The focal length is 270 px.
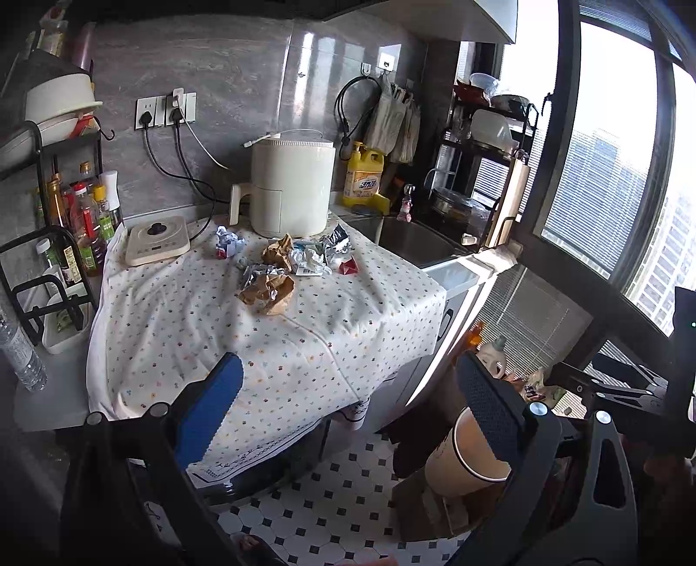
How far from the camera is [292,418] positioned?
0.434 metres

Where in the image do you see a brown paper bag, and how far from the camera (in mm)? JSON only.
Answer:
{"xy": [268, 291], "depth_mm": 443}

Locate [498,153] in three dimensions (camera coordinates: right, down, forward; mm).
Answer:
(501, -419, 714)

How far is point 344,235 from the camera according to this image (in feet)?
2.023

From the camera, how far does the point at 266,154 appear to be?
21.73 inches

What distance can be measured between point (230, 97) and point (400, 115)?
1.957 ft

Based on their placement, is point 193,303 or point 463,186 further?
point 463,186

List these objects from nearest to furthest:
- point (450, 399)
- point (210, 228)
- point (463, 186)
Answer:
point (210, 228), point (463, 186), point (450, 399)

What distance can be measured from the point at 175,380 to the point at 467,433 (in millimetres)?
775

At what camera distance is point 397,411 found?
3.467 feet

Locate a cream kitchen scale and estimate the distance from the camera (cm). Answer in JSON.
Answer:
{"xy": [158, 240], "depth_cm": 54.0}

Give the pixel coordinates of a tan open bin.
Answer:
[461,457]

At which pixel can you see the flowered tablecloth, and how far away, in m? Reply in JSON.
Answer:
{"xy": [261, 348], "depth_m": 0.372}

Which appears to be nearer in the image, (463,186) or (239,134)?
(239,134)

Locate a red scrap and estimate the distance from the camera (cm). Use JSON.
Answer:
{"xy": [349, 267], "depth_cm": 59.7}

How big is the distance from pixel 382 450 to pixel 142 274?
1.211 m

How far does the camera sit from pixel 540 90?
61.4 cm

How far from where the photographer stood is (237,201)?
2.090ft

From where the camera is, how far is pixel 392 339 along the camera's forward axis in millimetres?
513

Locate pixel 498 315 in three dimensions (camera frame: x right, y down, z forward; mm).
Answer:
(651, 155, 1016)

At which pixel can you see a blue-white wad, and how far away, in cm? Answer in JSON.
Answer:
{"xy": [227, 244], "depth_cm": 53.8}

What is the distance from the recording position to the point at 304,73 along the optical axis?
0.652 metres

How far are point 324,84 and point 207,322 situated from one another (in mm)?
792
